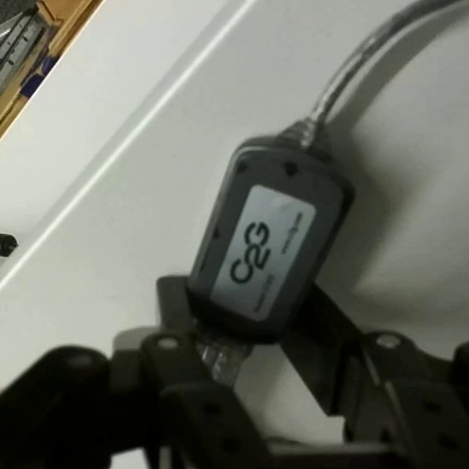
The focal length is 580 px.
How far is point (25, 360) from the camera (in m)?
0.192
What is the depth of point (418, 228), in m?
0.168
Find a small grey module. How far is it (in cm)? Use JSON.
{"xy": [275, 222], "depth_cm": 14.3}
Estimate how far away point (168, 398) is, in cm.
10.5
